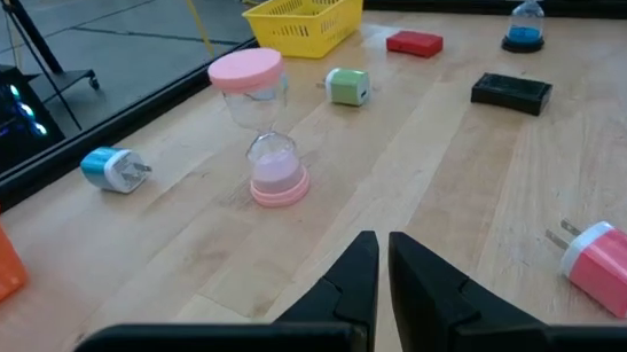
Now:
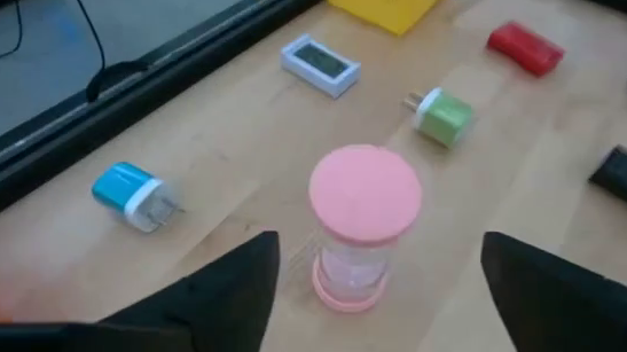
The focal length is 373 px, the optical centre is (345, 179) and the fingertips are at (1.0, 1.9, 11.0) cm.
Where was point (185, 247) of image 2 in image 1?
[155, 196]
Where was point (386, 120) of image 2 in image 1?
[310, 104]
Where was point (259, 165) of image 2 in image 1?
[212, 144]
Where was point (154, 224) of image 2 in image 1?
[130, 185]
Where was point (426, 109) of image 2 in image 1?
[330, 80]
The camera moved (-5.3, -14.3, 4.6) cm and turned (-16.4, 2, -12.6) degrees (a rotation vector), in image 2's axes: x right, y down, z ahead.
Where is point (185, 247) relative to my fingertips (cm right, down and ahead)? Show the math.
In image 1: (155, 196)
Lens distortion: small
Without the rotation = (155, 196) rotated by (16.4, -2, 12.6) degrees = (142, 41)
Shift in y = 41 − 247 = -206 px
Pixels from centre = 41 − 179 = -138 px
Depth = (focal length × move down − pixels from centre × move ahead) / shift = (373 × (-14.3) − (-138) × 4.6) / (-206) = (-5333.9 − (-634.8)) / (-206) = -4699.1 / (-206) = 22.8 cm
Right of the camera = (x − centre x) × depth / focal length = (185 − 345) × 22.8 / 373 = -9.8 cm
Down from the camera = (y − centre y) × depth / focal length = (247 − 179) × 22.8 / 373 = 4.2 cm
From the fingertips = (right, down, depth) − fingertips = (-9.8, 4.2, 22.8) − (1.0, 1.9, 11.0) = (-10.8, 2.3, 11.8) cm
Between the fingers? no
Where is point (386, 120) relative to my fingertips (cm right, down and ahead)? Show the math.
In image 1: (310, 104)
Lens distortion: small
Without the rotation = (310, 104) rotated by (16.4, -2, 12.6) degrees = (324, -25)
Shift in y = -25 − 120 = -145 px
Pixels from centre = -25 − 179 = -204 px
Depth = (focal length × move down − pixels from centre × move ahead) / shift = (373 × (-14.3) − (-204) × 4.6) / (-145) = (-5333.9 − (-938.4)) / (-145) = -4395.5 / (-145) = 30.3 cm
Right of the camera = (x − centre x) × depth / focal length = (386 − 345) × 30.3 / 373 = 3.3 cm
Down from the camera = (y − centre y) × depth / focal length = (120 − 179) × 30.3 / 373 = -4.8 cm
From the fingertips = (right, down, depth) − fingertips = (3.3, -4.8, 30.3) − (1.0, 1.9, 11.0) = (2.3, -6.7, 19.3) cm
Between the fingers? no
